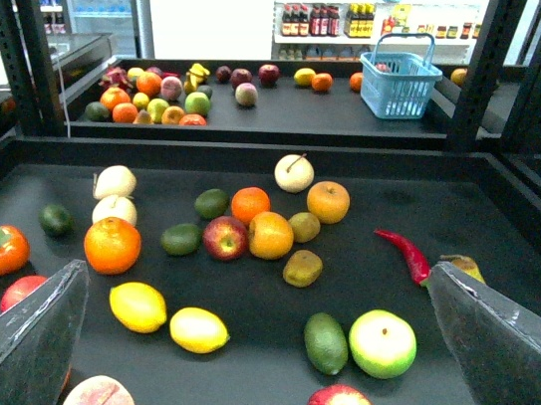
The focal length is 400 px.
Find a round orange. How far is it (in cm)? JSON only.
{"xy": [111, 241], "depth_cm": 66.1}
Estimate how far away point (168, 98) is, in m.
1.531
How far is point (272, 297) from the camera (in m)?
0.654
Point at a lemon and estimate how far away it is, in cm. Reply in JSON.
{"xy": [137, 305], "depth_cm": 57.5}
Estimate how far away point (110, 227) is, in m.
0.672
